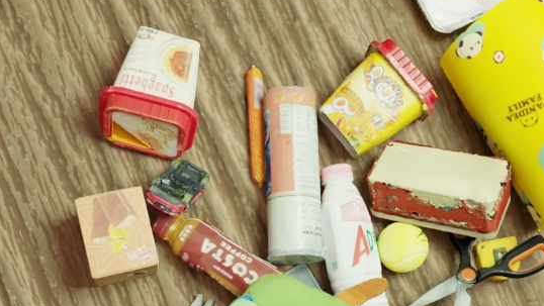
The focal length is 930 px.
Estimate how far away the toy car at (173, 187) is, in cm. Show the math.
Edges: (193, 163), (161, 211)
Real span across the line of sight ≈ 6.9 cm
Apparent span = √((193 - 161)² + (211 - 163)²) = 58 px
Depth = focal length × real span / apparent span = 930 × 6.9 / 58 = 110.6 cm
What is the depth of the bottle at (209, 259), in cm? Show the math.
Edges: (157, 217), (255, 280)
Real span across the line of sight ≈ 14.2 cm
Apparent span = √((255 - 157)² + (280 - 217)²) = 117 px
Depth = focal length × real span / apparent span = 930 × 14.2 / 117 = 112.9 cm
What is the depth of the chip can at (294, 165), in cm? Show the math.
Edges: (291, 86), (295, 264)
Real span across the line of sight ≈ 22.2 cm
Apparent span = √((295 - 291)² + (264 - 86)²) = 178 px
Depth = focal length × real span / apparent span = 930 × 22.2 / 178 = 116.0 cm
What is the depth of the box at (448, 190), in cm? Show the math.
Edges: (366, 175), (508, 201)
Real span across the line of sight ≈ 17.9 cm
Apparent span = √((508 - 366)² + (201 - 175)²) = 144 px
Depth = focal length × real span / apparent span = 930 × 17.9 / 144 = 115.6 cm
